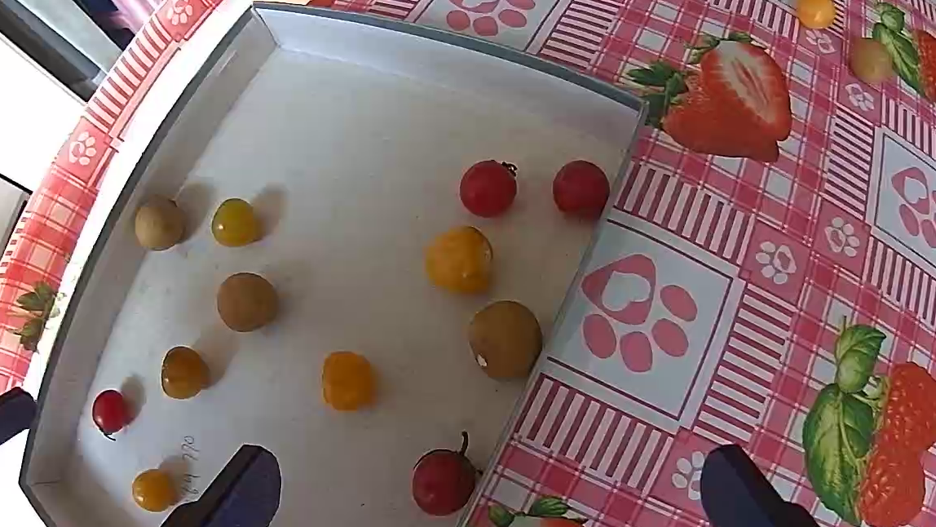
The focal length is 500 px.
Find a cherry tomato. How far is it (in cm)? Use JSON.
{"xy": [489, 186], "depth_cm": 18.8}
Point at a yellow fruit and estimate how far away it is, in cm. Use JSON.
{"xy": [457, 260], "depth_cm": 17.8}
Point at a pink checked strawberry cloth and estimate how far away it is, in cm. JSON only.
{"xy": [766, 256], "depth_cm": 18.9}
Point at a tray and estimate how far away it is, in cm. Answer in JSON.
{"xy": [348, 124], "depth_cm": 22.0}
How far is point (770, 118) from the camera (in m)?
0.202
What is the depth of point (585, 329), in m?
0.190
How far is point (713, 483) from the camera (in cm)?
9.6
